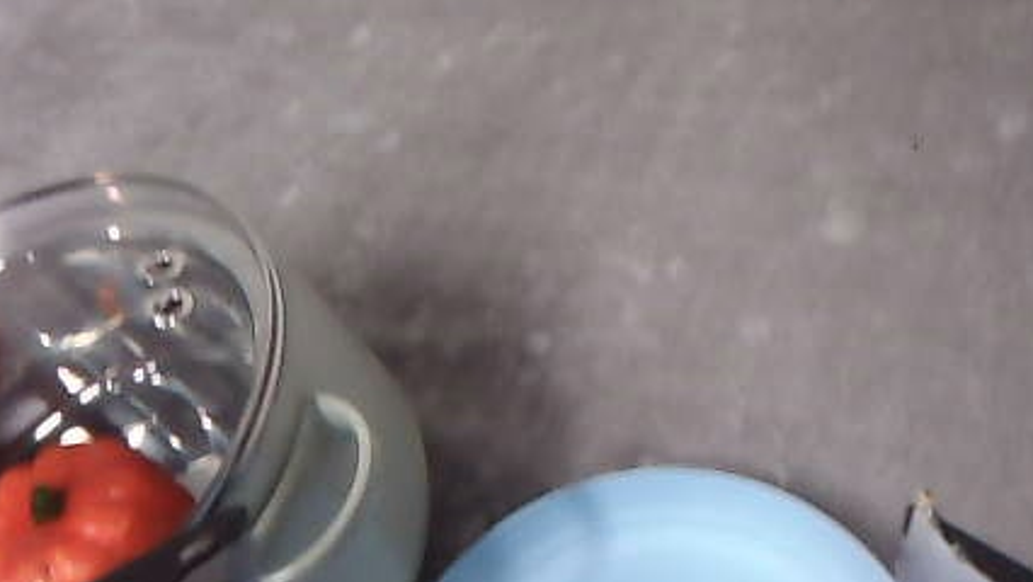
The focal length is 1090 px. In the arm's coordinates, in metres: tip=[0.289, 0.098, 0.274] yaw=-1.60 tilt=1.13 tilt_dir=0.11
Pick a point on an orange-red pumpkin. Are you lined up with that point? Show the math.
Orange-red pumpkin: at (64, 527)
Spot straight below the gripper: below the image
Error right in the image ≈ -0.229 m
Error up in the image ≈ 0.134 m
Image right, in the arm's axes = (cos(yaw), sin(yaw)) = (cos(-1.60), sin(-1.60)) = (-0.029, -1.000)
Image up, in the arm's axes = (-sin(yaw), cos(yaw)) = (1.000, -0.029)
Move = error right · image right + error up · image up = -0.229 · (-0.029, -1.000) + 0.134 · (1.000, -0.029) = (0.141, 0.225) m
New position = tip + move = (0.289, 0.098) + (0.141, 0.225) = (0.430, 0.323) m
Length of the move = √(0.141² + 0.225²) = 0.266 m
Lined up (within 0.02 m)? 0.266 ≥ 0.02, so no
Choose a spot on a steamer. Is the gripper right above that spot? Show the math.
Steamer: at (330, 549)
Spot straight below the gripper: below the image
Error right in the image ≈ -0.113 m
Error up in the image ≈ 0.096 m
Image right, in the arm's axes = (cos(yaw), sin(yaw)) = (cos(-1.60), sin(-1.60)) = (-0.029, -1.000)
Image up, in the arm's axes = (-sin(yaw), cos(yaw)) = (1.000, -0.029)
Move = error right · image right + error up · image up = -0.113 · (-0.029, -1.000) + 0.096 · (1.000, -0.029) = (0.099, 0.110) m
New position = tip + move = (0.289, 0.098) + (0.099, 0.110) = (0.388, 0.208) m
Length of the move = √(0.099² + 0.110²) = 0.148 m
Lined up (within 0.02 m)? 0.148 ≥ 0.02, so no
